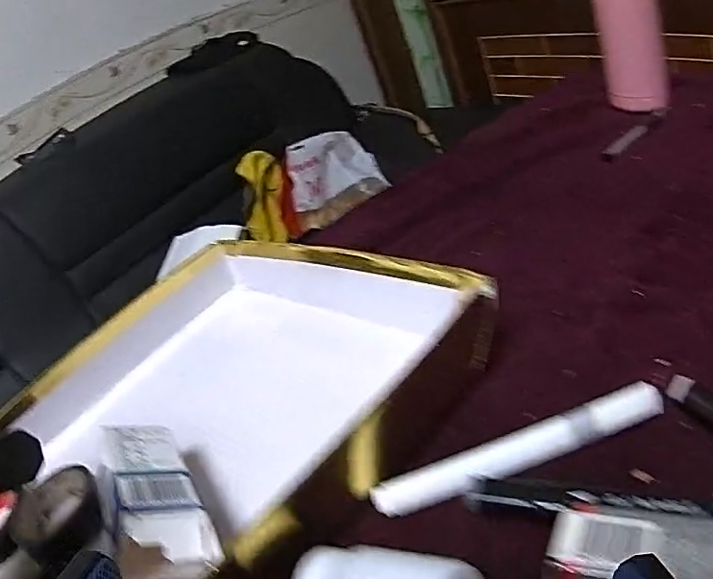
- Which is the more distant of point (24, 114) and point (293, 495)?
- Point (24, 114).
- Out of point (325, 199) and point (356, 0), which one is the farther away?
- Point (356, 0).
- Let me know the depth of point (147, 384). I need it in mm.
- Approximately 372 millimetres.
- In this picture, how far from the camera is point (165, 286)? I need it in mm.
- Approximately 403 millimetres.
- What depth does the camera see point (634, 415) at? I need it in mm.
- Approximately 223 millimetres.
